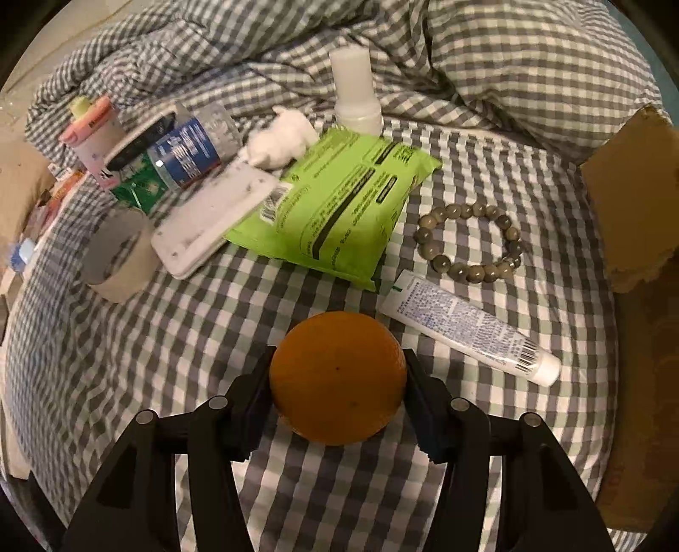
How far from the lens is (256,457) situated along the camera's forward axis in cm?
11.4

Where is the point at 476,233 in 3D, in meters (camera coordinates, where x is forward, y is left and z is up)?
(0.170, -0.099, 0.037)

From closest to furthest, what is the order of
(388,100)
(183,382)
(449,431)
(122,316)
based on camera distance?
(449,431) < (183,382) < (122,316) < (388,100)

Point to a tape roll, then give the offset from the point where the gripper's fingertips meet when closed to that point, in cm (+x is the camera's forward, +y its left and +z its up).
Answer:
(119,255), offset (6.0, 21.8, 6.5)

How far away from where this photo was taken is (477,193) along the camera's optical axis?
0.187m

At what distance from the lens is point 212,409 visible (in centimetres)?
6.8

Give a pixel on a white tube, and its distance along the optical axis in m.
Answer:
(469, 329), 0.133 m

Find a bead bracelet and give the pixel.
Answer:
(469,242)

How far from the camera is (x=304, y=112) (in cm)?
27.1

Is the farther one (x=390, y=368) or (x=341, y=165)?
(x=341, y=165)

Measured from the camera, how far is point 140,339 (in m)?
0.147

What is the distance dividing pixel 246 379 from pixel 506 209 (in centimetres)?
21.7

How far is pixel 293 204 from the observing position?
151 mm

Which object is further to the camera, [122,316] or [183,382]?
[122,316]

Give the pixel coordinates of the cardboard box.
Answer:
(637, 204)

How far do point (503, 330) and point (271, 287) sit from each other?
0.466 ft

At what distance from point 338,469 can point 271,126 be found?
10.21 inches

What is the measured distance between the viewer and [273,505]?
0.101 m

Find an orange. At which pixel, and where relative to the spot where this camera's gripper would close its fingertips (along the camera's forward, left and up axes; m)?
(338,378), offset (-0.044, 0.001, 0.005)

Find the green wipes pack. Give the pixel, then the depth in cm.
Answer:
(335,208), 14.7 cm

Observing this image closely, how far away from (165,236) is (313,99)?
0.236 m

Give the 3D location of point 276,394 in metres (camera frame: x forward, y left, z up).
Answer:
(0.091, 0.024, -0.041)

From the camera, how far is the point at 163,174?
0.190m
